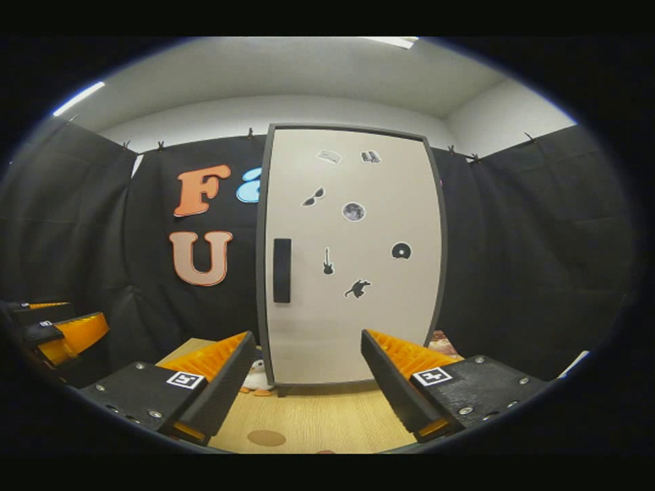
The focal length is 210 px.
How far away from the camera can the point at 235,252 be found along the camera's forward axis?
921 millimetres

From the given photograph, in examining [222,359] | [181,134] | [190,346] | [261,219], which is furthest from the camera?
[181,134]

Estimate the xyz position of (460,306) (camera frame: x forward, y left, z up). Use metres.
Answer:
(0.981, -0.825, -0.385)

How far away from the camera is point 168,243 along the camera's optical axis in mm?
839

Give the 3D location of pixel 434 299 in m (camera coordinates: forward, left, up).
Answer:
(0.397, -0.242, -0.129)

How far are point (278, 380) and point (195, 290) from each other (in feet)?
2.531

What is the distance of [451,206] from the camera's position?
1.052 metres

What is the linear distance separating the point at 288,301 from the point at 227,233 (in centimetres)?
68.4

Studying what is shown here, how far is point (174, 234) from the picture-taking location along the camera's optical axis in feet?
2.750

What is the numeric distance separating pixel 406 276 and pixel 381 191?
7.95 inches

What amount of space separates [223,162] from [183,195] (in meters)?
0.285

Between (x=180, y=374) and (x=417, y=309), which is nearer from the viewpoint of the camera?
(x=180, y=374)

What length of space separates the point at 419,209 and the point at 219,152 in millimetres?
1018

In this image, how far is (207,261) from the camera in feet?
2.929

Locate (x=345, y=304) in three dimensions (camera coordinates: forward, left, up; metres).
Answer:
(0.397, -0.038, -0.132)

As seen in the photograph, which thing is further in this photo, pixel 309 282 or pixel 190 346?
pixel 190 346

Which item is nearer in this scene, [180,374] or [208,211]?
[180,374]

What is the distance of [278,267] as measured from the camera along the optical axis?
0.376 meters

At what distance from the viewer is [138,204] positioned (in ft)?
2.279

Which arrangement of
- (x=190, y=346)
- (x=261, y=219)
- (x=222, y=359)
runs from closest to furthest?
1. (x=222, y=359)
2. (x=261, y=219)
3. (x=190, y=346)

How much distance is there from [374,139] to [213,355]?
0.492 m

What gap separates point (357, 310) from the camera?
0.399 meters

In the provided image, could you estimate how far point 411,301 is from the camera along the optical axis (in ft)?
1.312
